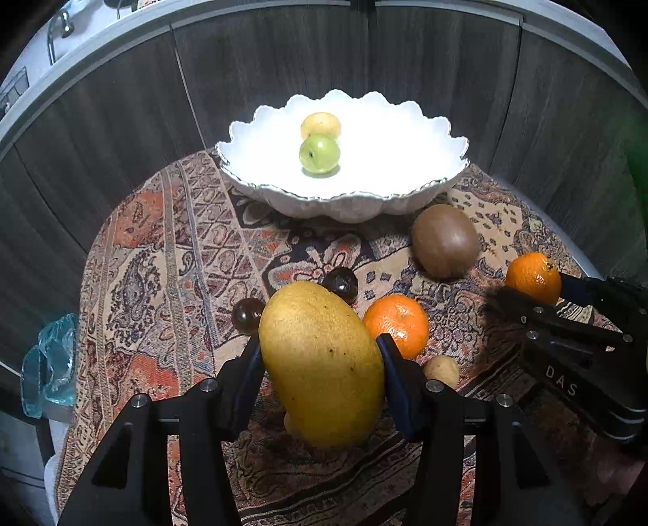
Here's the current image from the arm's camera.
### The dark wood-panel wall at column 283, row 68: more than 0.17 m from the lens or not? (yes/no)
Yes.

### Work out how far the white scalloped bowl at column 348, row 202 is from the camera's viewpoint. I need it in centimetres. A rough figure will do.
17 cm.

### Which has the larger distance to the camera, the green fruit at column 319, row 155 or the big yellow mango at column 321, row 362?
The green fruit.

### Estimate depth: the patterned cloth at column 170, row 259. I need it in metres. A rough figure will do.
0.23 m.

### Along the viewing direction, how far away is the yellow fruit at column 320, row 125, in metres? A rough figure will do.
0.27 m.

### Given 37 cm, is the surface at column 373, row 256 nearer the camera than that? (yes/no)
Yes.

